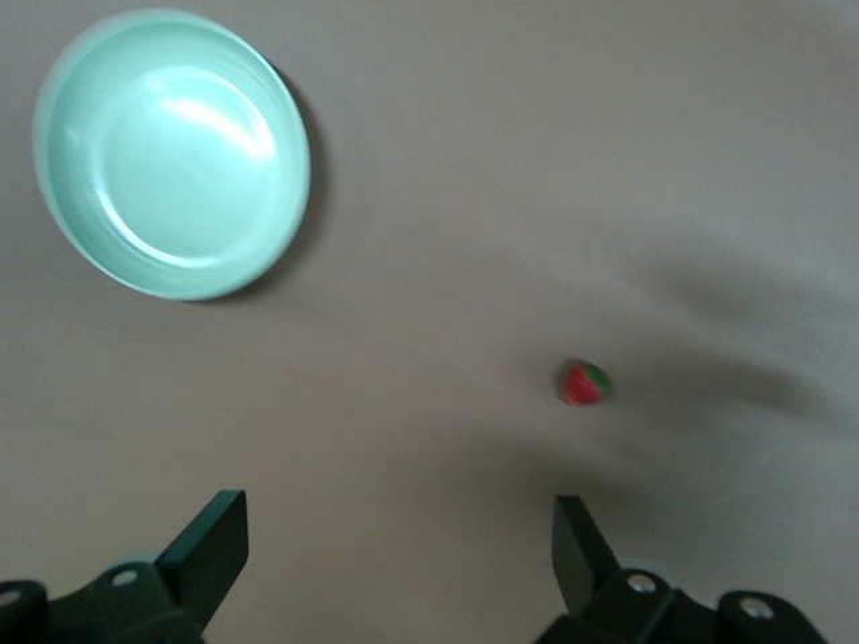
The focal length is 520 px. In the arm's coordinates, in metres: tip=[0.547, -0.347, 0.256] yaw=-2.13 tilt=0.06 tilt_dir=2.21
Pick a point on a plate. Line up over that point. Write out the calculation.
Plate: at (171, 153)
Going straight down, the gripper lands at: (428, 359)
Gap right in the picture ≈ -0.191 m
Gap up in the picture ≈ 0.165 m
Picture right, in the arm's axes = (cos(yaw), sin(yaw)) = (cos(-2.13), sin(-2.13)) = (-0.531, -0.848)
Picture up, in the arm's axes = (-sin(yaw), cos(yaw)) = (0.848, -0.531)
Move = gap right * picture right + gap up * picture up = -0.191 * (-0.531, -0.848) + 0.165 * (0.848, -0.531) = (0.241, 0.074) m
Goal = tip + move = (0.547, -0.347) + (0.241, 0.074) = (0.788, -0.273) m
Distance to move = sqrt(0.241^2 + 0.074^2) = 0.252 m
Lined up to begin with (within 0.02 m)? 0.252 >= 0.02, so no
